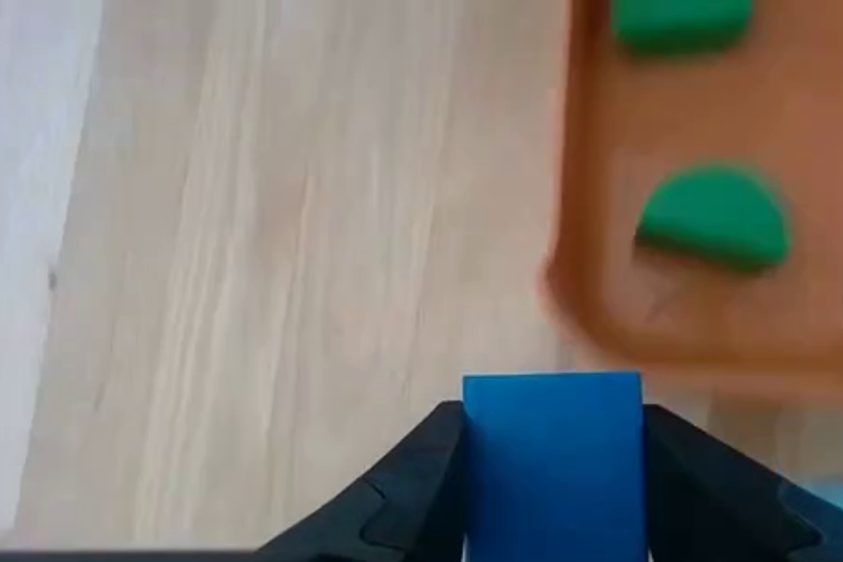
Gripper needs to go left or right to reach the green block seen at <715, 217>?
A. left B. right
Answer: B
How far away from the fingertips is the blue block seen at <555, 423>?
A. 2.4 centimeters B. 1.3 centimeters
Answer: B
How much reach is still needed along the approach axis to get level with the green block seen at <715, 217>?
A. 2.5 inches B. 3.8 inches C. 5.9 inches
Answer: A
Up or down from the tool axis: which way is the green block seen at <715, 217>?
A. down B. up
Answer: B
